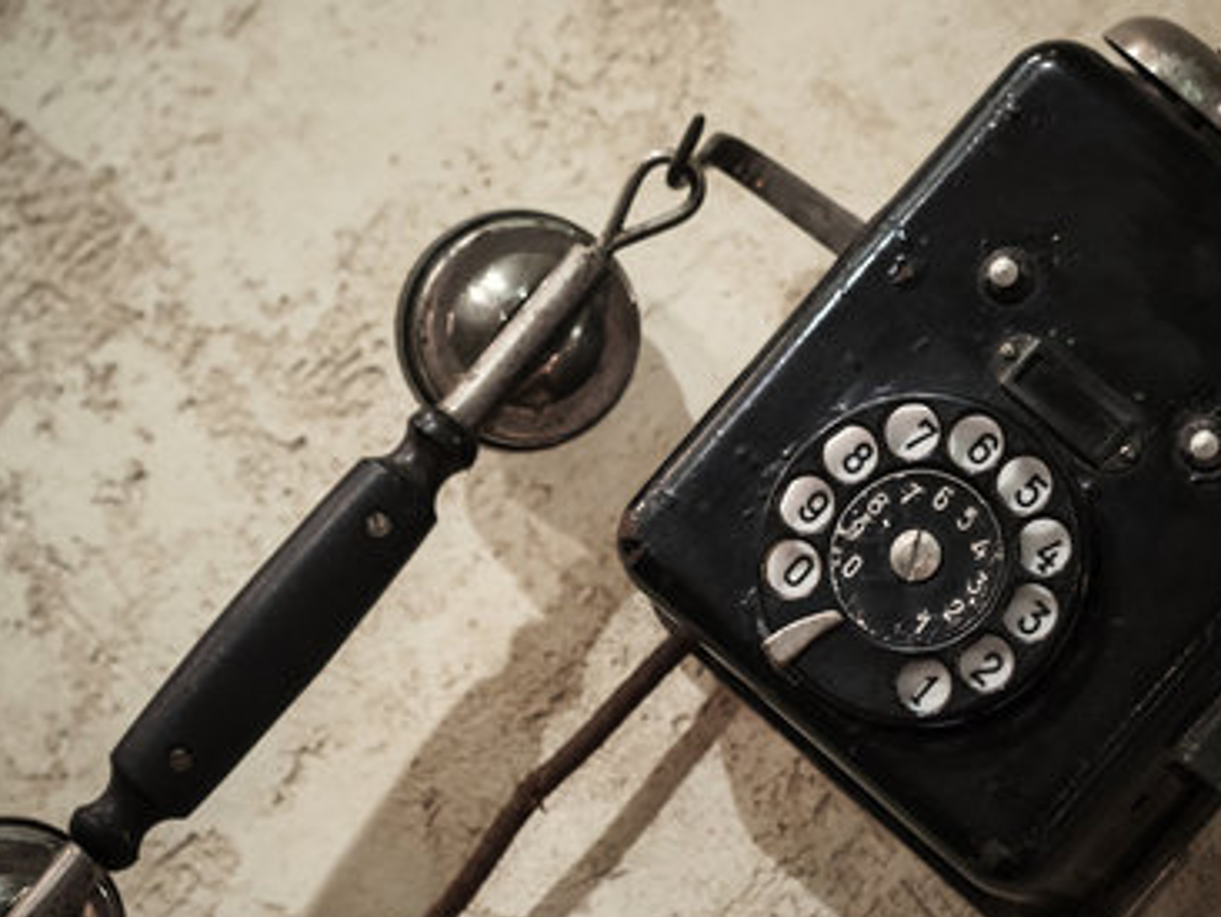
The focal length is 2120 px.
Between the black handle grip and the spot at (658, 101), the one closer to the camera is the black handle grip.
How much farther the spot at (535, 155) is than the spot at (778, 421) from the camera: 8.4 cm.
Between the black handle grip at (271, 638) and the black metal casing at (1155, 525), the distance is 20.5 cm.
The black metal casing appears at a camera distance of 47.8 cm.
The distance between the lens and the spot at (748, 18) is 57.3 cm.
